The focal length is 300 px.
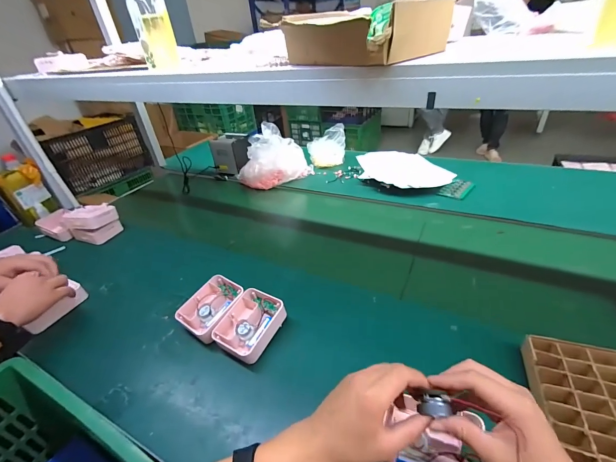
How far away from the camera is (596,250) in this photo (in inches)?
35.66

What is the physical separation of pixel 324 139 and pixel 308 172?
15.9cm

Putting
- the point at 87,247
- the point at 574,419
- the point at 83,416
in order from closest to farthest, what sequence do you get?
the point at 574,419
the point at 83,416
the point at 87,247

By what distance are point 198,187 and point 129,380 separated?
2.652ft

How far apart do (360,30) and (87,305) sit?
2.717ft

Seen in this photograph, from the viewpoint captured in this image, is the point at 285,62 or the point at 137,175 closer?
the point at 285,62

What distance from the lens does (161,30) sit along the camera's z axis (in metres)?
0.608

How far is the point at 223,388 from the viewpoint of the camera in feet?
1.738

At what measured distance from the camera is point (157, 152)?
4.686 ft

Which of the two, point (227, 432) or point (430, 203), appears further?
point (430, 203)

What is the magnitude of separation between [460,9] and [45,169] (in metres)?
1.350

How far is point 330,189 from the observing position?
1.125m

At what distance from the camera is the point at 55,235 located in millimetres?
970

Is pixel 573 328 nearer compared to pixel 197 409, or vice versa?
pixel 197 409

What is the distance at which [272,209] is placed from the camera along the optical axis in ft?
3.676

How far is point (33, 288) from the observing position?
0.612 metres

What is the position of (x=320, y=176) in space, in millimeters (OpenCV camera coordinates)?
(51, -217, 1196)

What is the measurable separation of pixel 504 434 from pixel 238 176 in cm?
118.3

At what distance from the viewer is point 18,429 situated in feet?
1.834

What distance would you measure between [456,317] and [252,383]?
1.351ft

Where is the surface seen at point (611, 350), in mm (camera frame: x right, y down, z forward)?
(478, 189, 469)

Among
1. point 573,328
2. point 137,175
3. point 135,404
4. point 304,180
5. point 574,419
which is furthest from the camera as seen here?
point 137,175

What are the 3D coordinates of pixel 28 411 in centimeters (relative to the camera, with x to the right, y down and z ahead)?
(-53.4, 34.4, 56.8)
